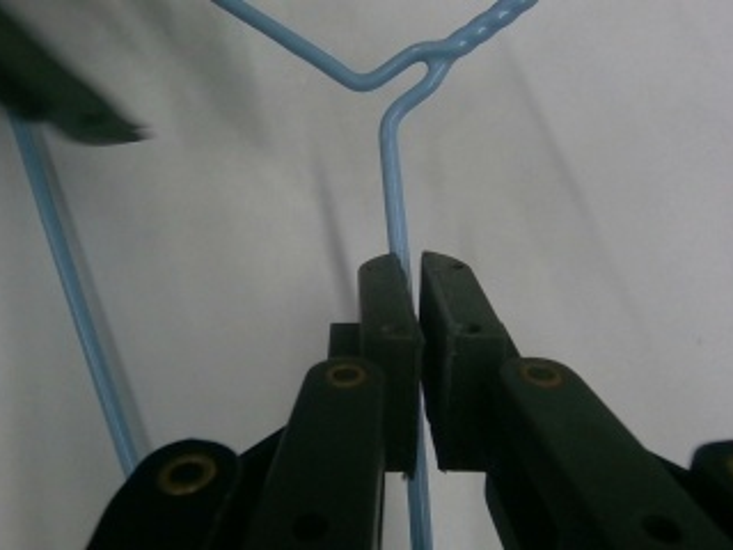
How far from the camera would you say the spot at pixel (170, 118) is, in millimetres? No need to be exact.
Approximately 163 mm.
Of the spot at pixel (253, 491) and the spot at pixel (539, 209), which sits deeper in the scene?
The spot at pixel (539, 209).
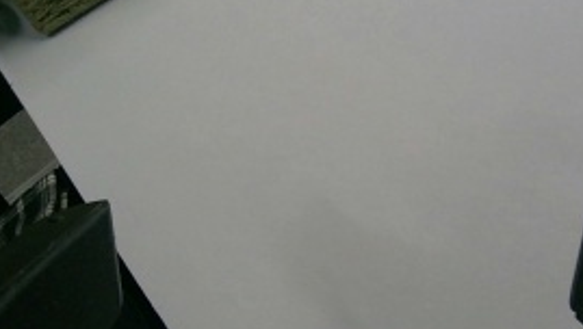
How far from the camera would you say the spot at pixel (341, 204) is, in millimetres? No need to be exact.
Approximately 224 mm.
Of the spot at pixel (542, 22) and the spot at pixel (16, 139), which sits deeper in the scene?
The spot at pixel (16, 139).
